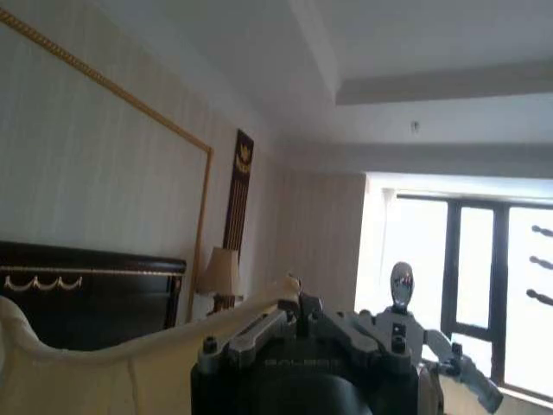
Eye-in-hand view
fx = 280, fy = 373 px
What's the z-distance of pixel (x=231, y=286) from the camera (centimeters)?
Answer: About 242.5 cm.
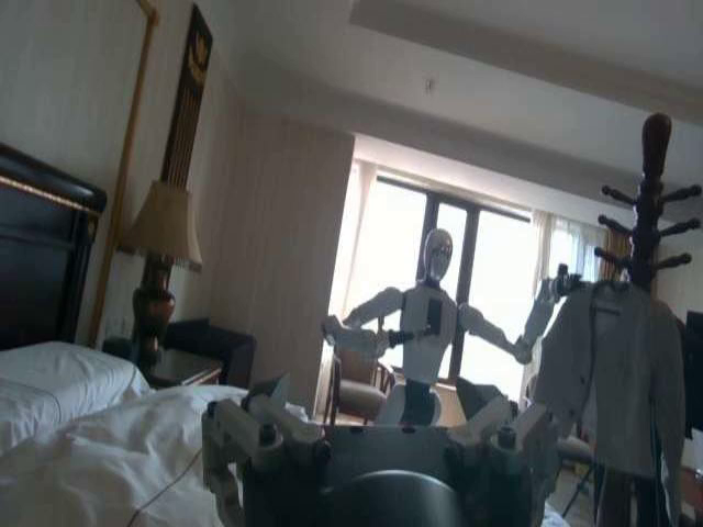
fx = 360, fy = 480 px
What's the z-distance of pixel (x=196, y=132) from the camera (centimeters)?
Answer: About 265.6 cm.
